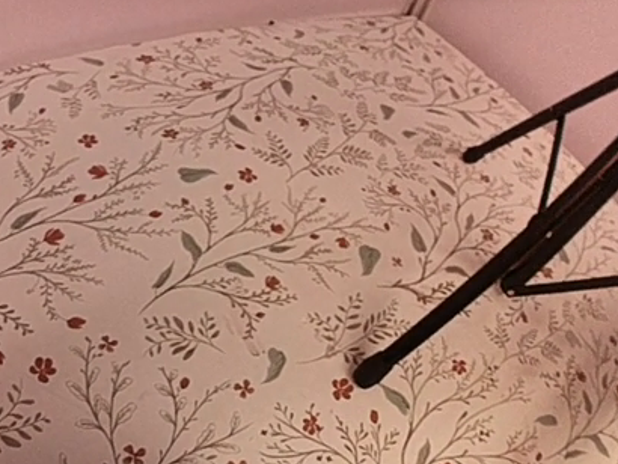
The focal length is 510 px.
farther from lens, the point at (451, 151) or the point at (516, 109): point at (516, 109)
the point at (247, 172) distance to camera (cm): 44.3
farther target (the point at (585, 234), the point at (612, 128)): point at (612, 128)
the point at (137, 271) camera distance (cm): 34.6
